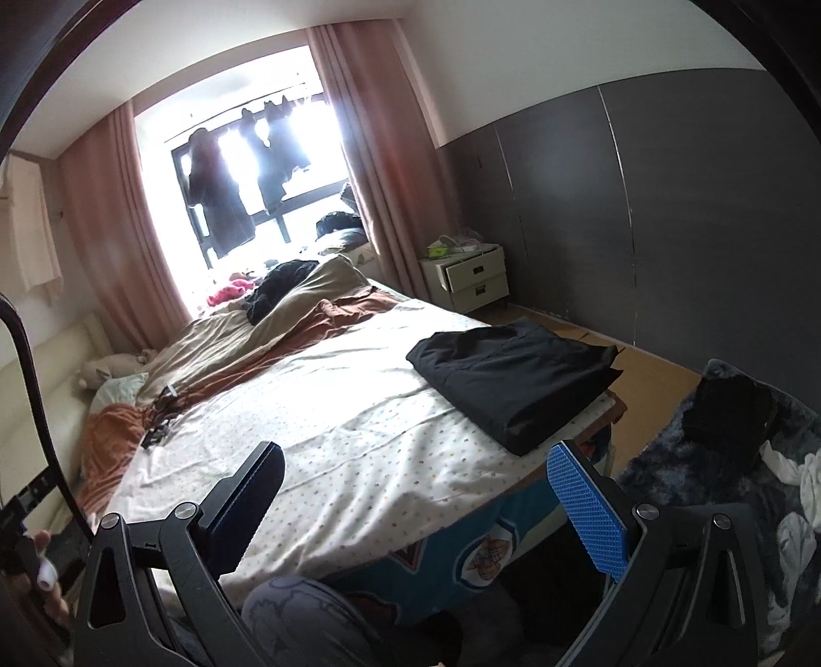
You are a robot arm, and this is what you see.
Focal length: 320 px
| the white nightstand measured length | 48.7 centimeters. |
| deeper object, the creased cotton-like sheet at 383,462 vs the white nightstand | The white nightstand. |
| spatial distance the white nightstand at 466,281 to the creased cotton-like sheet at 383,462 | 142.7 centimeters. |
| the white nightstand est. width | 34.6 centimeters. |
